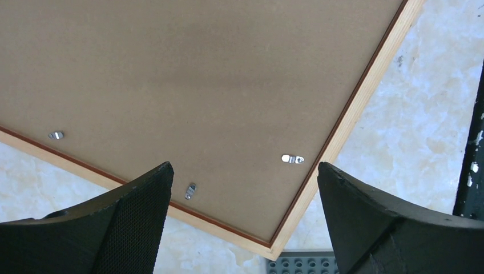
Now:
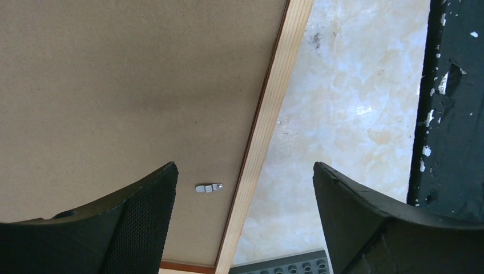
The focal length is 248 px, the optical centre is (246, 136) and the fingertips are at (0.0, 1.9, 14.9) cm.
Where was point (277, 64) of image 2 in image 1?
[374, 68]
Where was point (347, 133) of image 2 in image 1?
[410, 137]
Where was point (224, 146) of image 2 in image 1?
[315, 126]
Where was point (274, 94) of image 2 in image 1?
[367, 89]
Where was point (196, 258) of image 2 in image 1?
[257, 229]
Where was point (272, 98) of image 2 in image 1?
[364, 92]
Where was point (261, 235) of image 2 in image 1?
[317, 221]
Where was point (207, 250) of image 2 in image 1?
[269, 222]
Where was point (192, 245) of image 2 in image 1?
[258, 214]
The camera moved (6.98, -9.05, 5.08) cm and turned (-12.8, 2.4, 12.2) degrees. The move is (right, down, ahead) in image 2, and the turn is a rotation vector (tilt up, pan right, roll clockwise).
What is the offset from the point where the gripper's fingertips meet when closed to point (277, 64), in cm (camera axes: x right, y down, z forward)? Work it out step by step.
Same point in image 1: (374, 68)
Lens distortion: small
Corrected for the turn = (374, 68) rotated by (12.8, -2.4, -12.2) degrees = (349, -22)
Shift in y = -22 - 64 = -86 px
Pixels from centre = -22 - 136 = -158 px
Depth = (focal length · move down - pixels from centre · move ahead) / shift = (248 · (-9.05) - (-158) · 5.08) / (-86) = (-2244.4 - (-802.64)) / (-86) = -1441.76 / (-86) = 16.8 cm
Right of the camera = (x - centre x) · depth / focal length = (277 - 246) · 16.8 / 248 = 2.1 cm
Down from the camera = (y - centre y) · depth / focal length = (64 - 136) · 16.8 / 248 = -4.9 cm
Offset = (right, down, depth) - fingertips = (2.1, -4.9, 16.8) - (0.0, 1.9, 14.9) = (2.1, -6.8, 1.9) cm
Between the fingers? no
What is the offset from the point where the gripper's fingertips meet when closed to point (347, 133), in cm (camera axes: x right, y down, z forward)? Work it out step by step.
Same point in image 1: (410, 137)
Lens distortion: small
Corrected for the turn = (410, 137) rotated by (12.8, -2.4, -12.2) degrees = (392, 47)
Shift in y = 47 - 133 = -86 px
Pixels from centre = 47 - 136 = -89 px
Depth = (focal length · move down - pixels from centre · move ahead) / shift = (248 · (-9.05) - (-89) · 5.08) / (-86) = (-2244.4 - (-452.12)) / (-86) = -1792.28 / (-86) = 20.8 cm
Right of the camera = (x - centre x) · depth / focal length = (347 - 246) · 20.8 / 248 = 8.5 cm
Down from the camera = (y - centre y) · depth / focal length = (133 - 136) · 20.8 / 248 = -0.3 cm
Offset = (right, down, depth) - fingertips = (8.5, -0.3, 20.8) - (0.0, 1.9, 14.9) = (8.5, -2.2, 5.9) cm
Between the fingers? no
